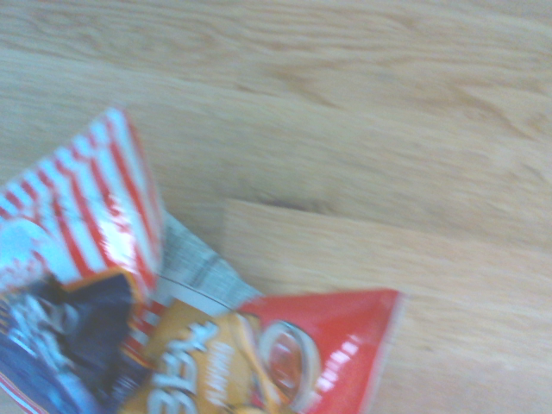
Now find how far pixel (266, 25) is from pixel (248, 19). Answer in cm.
0.9 cm
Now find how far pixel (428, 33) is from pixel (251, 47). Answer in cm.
8.5 cm
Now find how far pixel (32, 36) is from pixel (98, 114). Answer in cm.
4.9 cm
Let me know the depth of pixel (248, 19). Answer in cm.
24.9 cm
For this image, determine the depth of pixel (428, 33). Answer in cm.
25.3 cm
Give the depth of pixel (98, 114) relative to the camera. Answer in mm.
242 mm
